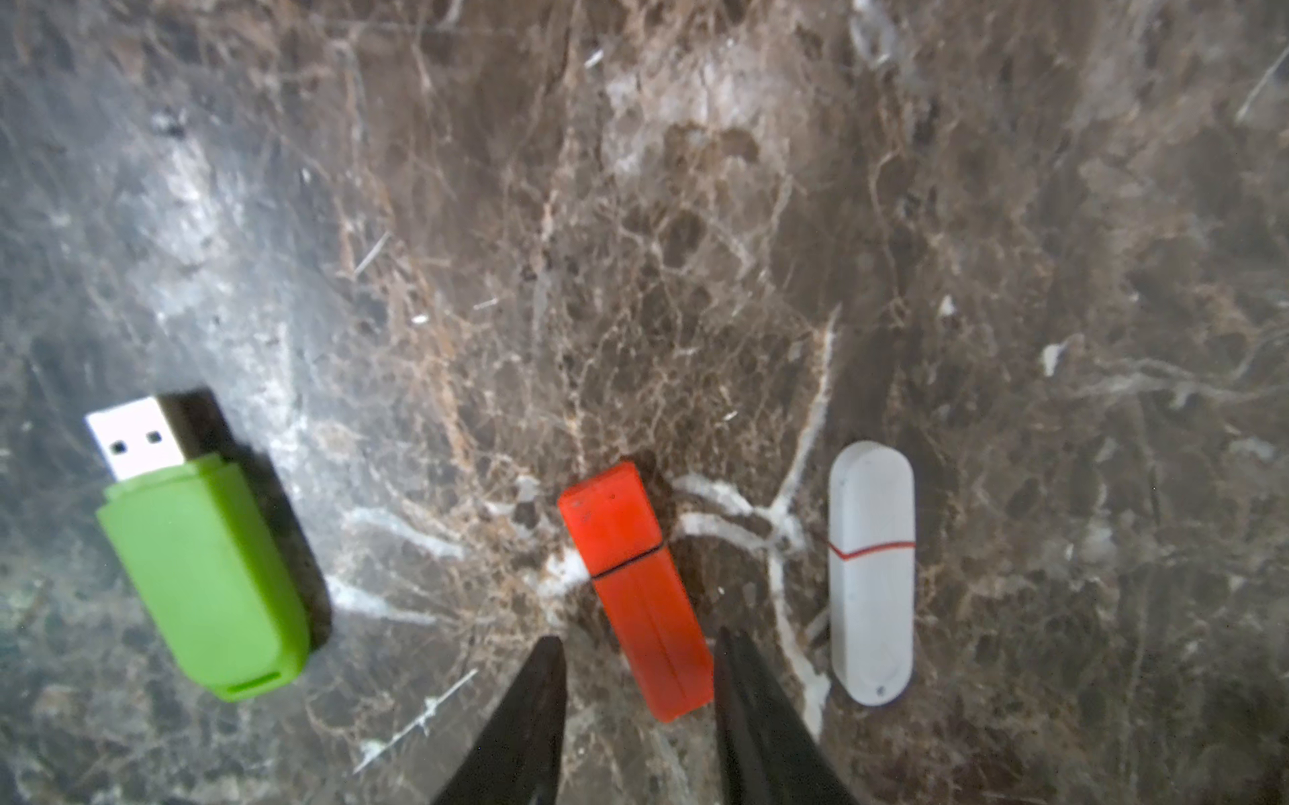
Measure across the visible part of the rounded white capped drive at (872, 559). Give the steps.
Actual size ~ 6.1 cm
Edges: (872, 441), (872, 706)
Size in pixels = 706 - 441 = 265 px
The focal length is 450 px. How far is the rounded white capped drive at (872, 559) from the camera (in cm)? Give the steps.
Depth = focal length * actual size / size in pixels = 450 * 6.1 / 265 = 10.4 cm
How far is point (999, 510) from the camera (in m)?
0.113
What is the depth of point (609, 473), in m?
0.092
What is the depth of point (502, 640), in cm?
10.0
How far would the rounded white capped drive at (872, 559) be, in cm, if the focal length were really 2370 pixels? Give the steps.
Depth = focal length * actual size / size in pixels = 2370 * 6.1 / 265 = 54.6 cm
